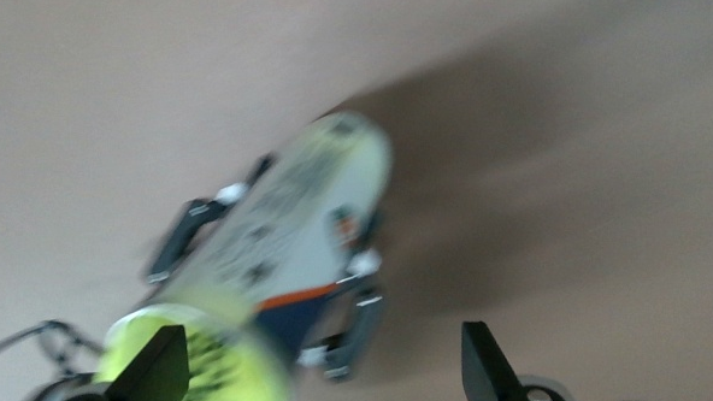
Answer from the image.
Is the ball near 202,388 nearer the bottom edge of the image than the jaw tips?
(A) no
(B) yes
B
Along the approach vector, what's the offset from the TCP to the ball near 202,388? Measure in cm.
0.5 centimeters
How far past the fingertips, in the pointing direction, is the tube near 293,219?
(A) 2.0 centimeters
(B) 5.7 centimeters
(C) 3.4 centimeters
B
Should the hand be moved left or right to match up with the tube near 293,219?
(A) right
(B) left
B
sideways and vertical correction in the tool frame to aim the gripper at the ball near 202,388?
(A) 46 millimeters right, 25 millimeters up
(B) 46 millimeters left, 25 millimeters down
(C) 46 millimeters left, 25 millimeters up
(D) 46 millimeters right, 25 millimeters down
B
